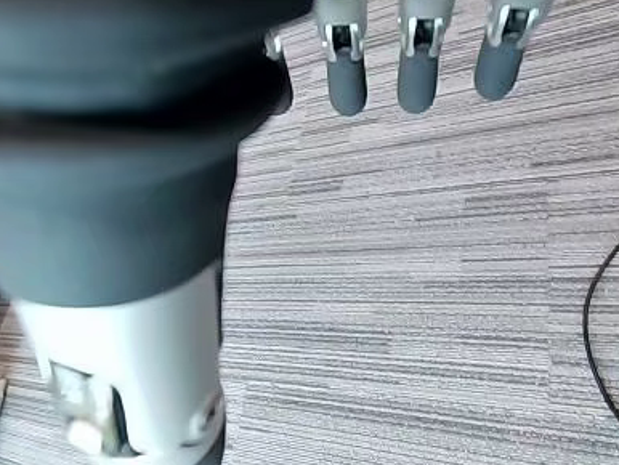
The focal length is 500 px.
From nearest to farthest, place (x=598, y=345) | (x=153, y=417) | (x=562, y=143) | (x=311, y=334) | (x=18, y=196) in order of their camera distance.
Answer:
(x=18, y=196) → (x=153, y=417) → (x=598, y=345) → (x=562, y=143) → (x=311, y=334)

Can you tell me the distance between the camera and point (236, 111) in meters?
0.05

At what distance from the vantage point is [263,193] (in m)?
0.96

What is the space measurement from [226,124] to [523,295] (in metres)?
0.67

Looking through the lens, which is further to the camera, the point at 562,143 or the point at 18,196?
the point at 562,143

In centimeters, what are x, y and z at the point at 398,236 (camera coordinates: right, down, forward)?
(13.7, 0.5, 77.2)

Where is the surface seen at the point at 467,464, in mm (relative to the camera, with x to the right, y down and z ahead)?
(189, 275, 620)

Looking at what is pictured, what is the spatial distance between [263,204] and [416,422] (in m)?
0.47

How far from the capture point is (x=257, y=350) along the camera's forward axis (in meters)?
0.84

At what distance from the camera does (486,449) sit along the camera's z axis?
0.61 m

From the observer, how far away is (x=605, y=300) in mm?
599

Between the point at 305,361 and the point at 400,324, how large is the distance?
16.1 cm

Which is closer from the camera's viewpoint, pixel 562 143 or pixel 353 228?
pixel 562 143

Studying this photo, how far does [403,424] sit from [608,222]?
0.36m

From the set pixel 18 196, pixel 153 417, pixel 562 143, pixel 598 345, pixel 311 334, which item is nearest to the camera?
pixel 18 196

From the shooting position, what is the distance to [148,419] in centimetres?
6.5

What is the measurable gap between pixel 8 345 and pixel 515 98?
1.21m

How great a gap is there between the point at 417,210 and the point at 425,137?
128mm

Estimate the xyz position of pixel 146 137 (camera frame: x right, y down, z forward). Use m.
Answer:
(-0.014, -0.008, 0.044)

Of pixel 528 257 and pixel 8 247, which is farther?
pixel 528 257

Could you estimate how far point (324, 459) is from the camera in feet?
2.35

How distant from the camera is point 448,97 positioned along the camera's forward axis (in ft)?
2.65

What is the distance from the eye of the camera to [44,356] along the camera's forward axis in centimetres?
6.4
